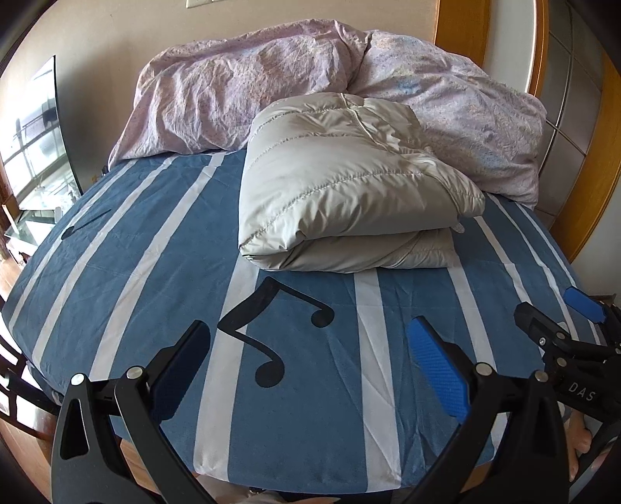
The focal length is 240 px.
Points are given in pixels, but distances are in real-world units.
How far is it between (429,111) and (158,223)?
0.571 meters

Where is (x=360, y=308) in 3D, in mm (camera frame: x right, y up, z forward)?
(50, -56, 232)

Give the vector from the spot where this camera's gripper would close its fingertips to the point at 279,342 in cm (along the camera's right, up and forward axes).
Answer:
(-2.7, -4.5, 7.0)

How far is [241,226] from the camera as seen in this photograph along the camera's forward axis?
22.5cm

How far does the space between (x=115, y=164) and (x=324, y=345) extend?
0.667m

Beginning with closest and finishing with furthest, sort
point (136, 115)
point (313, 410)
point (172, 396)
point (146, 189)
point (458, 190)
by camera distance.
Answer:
point (172, 396) → point (313, 410) → point (458, 190) → point (146, 189) → point (136, 115)

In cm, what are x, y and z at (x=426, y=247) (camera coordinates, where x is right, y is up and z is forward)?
(13.4, 0.5, 25.3)

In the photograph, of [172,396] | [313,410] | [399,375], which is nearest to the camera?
[172,396]

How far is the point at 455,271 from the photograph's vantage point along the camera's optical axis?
277 mm

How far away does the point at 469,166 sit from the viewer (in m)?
0.432

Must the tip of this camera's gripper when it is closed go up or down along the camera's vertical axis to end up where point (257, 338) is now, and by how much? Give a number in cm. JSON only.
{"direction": "down", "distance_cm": 4.2}

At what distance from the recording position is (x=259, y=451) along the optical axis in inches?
5.09

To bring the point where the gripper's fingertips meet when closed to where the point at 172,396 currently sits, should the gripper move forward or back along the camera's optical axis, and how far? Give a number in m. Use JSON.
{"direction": "back", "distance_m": 0.065}

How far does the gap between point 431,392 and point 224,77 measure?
63.2cm

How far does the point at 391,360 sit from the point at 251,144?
0.975 ft

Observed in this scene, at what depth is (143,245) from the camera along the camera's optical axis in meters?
0.265

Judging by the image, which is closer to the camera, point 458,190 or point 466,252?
point 458,190

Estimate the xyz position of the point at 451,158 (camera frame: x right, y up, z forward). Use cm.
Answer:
(31.4, 20.7, 43.4)

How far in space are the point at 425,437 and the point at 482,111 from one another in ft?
1.978

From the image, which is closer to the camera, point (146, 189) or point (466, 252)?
point (466, 252)

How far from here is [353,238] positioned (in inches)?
9.05

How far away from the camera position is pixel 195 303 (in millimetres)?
217

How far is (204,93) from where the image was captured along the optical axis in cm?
39.8

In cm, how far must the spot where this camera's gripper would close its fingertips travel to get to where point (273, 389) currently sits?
9.0

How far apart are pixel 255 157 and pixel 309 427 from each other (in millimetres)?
272

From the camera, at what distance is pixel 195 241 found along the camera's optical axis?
27.9cm

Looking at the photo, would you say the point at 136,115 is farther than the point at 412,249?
Yes
